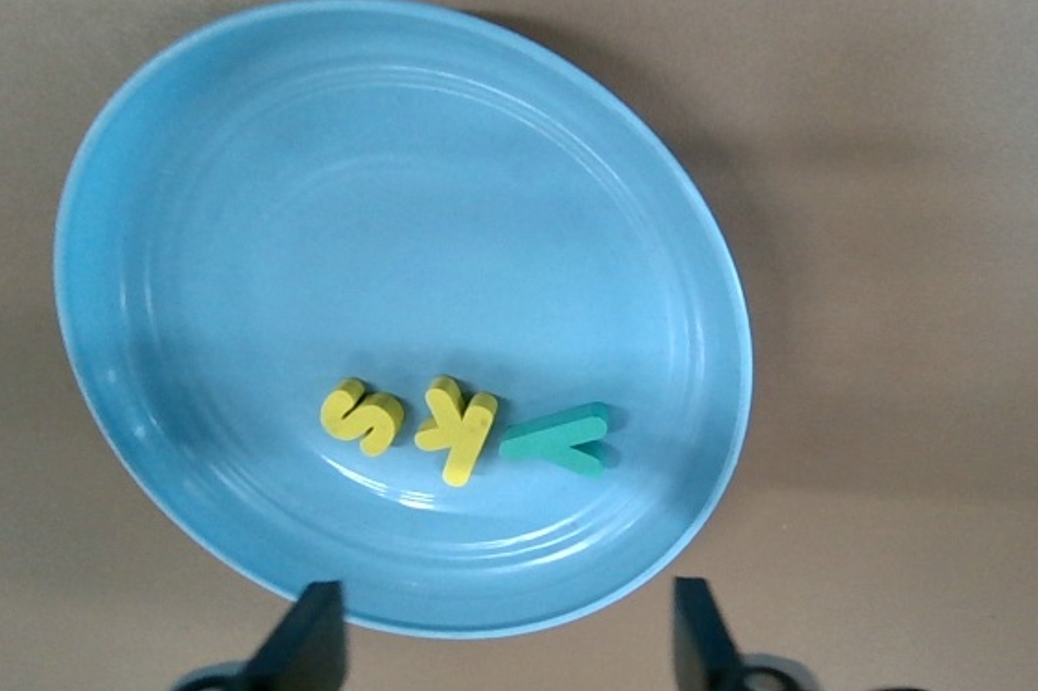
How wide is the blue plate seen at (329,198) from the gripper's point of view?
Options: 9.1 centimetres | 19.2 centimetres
19.2 centimetres
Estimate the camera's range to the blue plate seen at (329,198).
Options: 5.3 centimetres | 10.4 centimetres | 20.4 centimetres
20.4 centimetres
